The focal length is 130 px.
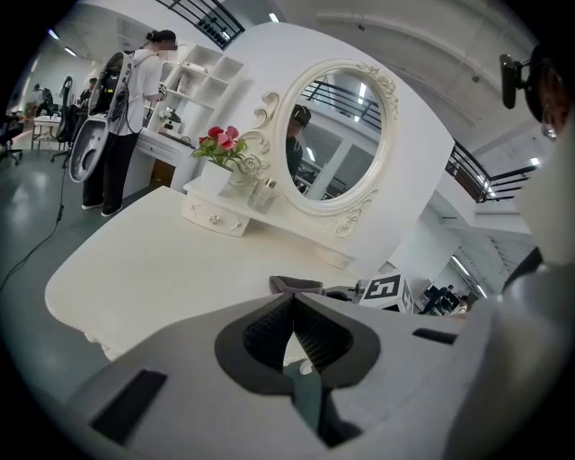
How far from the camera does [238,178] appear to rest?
1.291 ft

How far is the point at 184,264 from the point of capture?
0.676 feet

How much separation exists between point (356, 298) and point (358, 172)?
3.266 metres

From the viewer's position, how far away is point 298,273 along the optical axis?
0.404 m

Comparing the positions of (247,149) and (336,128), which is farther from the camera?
(336,128)

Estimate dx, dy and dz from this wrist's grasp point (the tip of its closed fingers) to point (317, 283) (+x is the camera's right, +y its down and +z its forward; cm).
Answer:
(5.0, 6.4, 15.6)

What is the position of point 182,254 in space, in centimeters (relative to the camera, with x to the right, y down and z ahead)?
(-20.6, 5.3, 21.9)

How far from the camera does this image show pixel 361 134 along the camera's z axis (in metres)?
2.436

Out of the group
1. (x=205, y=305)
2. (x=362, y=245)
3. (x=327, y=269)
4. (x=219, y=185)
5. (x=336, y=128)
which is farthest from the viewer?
(x=336, y=128)

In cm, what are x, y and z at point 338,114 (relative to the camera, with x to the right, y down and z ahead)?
(108.4, -252.1, 242.1)

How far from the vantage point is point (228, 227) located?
0.345 meters

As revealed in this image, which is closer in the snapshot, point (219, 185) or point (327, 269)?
point (219, 185)

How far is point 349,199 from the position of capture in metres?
0.574

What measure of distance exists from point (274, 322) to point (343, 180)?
3370mm

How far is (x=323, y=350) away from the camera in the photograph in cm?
6.8

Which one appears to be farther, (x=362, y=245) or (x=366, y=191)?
(x=362, y=245)

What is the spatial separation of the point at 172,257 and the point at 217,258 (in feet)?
0.305

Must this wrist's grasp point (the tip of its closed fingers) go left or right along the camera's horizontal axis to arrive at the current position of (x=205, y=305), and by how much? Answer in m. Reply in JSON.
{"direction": "left", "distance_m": 0.139}

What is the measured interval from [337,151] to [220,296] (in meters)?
3.387

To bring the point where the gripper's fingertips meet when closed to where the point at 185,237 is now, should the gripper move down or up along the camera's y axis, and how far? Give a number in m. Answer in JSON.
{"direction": "up", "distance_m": 0.030}

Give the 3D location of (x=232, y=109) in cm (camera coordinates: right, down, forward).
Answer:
(-67.9, -139.7, 123.0)

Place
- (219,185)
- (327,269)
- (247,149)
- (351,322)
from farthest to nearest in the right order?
(327,269) → (247,149) → (219,185) → (351,322)

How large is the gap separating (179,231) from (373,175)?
754 millimetres

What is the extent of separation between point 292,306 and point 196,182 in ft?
1.158

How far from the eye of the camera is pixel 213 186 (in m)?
0.289

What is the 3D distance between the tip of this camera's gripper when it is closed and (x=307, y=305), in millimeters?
26

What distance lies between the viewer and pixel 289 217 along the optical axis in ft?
1.744
